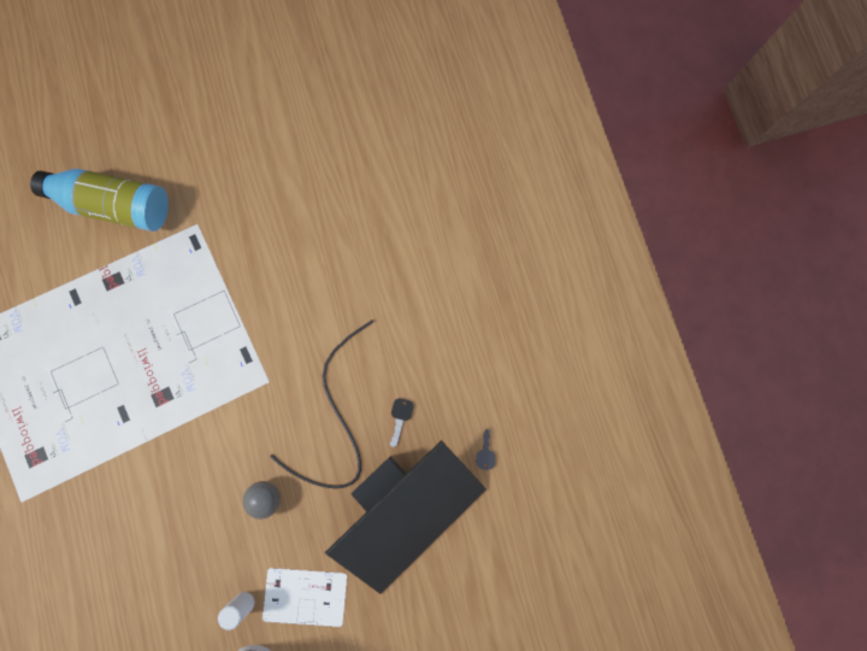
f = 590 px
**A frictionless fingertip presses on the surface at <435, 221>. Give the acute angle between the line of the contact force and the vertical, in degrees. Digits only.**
0

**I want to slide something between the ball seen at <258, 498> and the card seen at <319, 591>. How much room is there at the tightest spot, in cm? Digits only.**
6

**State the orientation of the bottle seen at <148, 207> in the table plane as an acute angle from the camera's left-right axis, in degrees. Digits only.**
12

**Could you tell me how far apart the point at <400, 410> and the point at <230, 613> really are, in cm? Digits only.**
26

